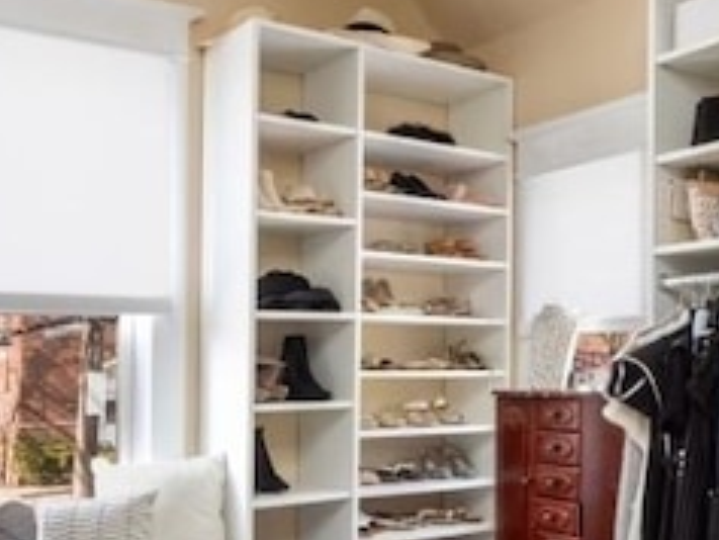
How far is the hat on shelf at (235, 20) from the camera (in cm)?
337.0
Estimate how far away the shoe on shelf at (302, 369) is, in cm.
346.5
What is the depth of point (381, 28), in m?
3.494
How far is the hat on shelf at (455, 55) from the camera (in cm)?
365.8
